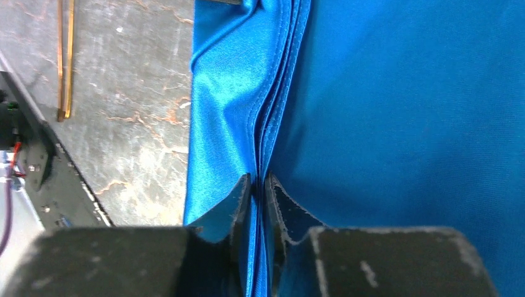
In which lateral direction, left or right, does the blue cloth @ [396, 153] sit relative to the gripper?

Right.

